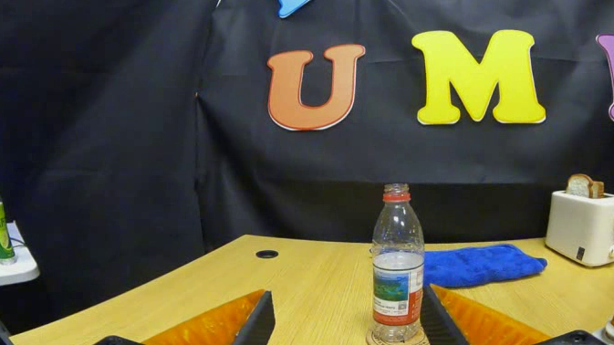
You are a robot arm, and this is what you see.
1. Taking the folded blue towel at (x=482, y=264) as the closer one, how much farther is the point at (x=210, y=235), in millimeters? Return JSON.
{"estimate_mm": 405}
2. How far back from the lens is the white toaster at (x=588, y=227), in millimeters? Return JSON.
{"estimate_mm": 326}
3. What's the z-distance of the point at (x=307, y=255) from the camera, in millimeters? Return JSON.
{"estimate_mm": 609}
4. Where along the depth axis is the point at (x=479, y=227), counting from the camera, in millimeters? Return JSON.
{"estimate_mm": 592}
